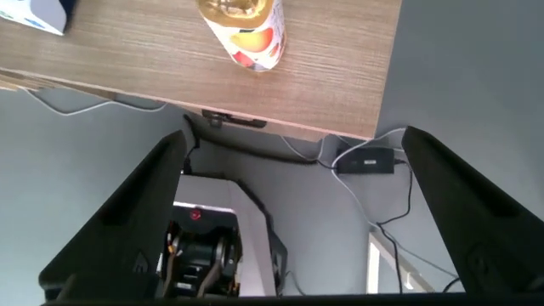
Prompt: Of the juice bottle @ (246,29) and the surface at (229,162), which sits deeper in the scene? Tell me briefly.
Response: That's the surface at (229,162).

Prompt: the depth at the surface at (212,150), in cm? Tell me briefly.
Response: It's roughly 109.2 cm from the lens.

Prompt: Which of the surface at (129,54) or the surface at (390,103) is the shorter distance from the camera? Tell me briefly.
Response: The surface at (129,54) is closest.

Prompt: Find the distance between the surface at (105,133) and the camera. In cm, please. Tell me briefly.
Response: Maybe 113.6 cm.

